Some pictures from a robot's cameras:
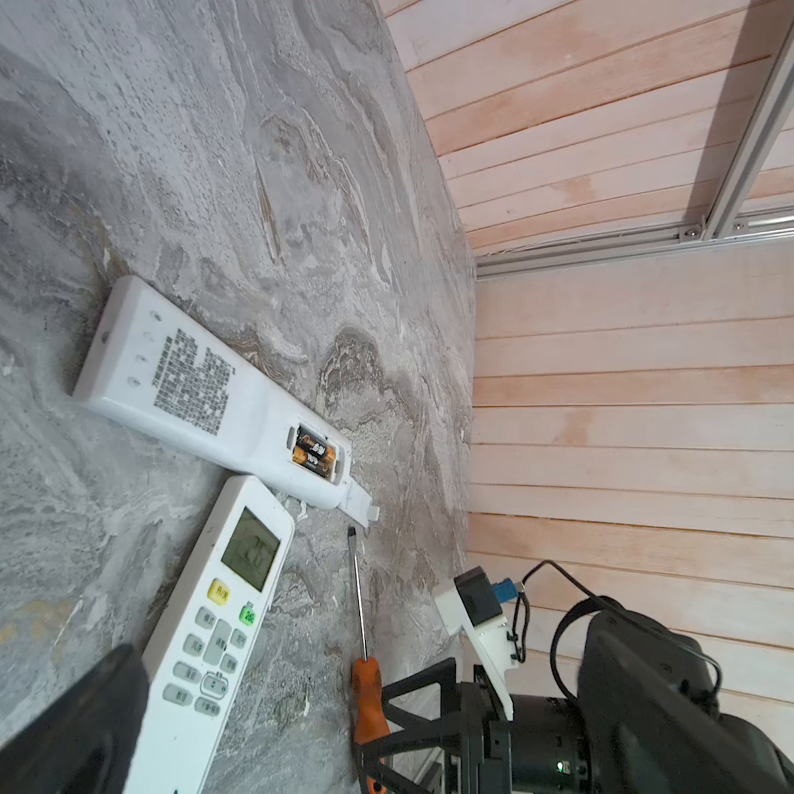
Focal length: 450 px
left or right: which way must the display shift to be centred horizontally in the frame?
Right.

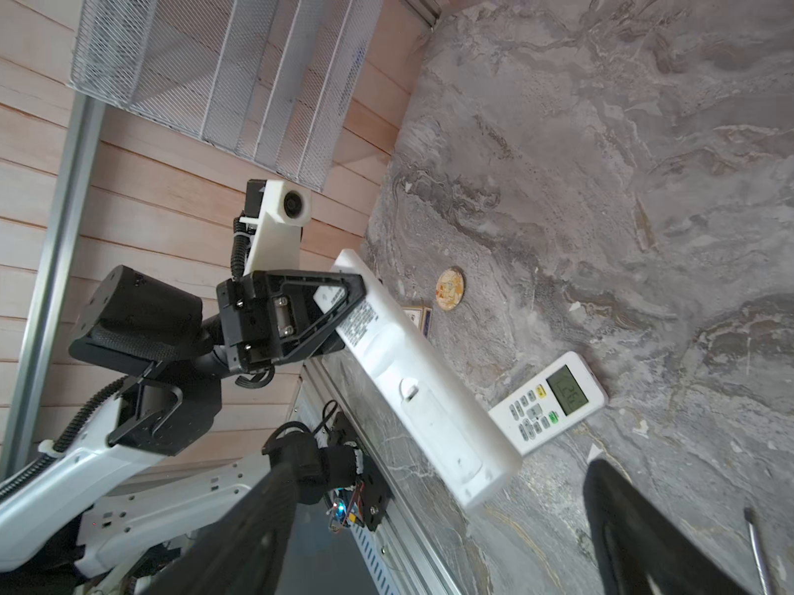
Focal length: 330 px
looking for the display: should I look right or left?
Right.

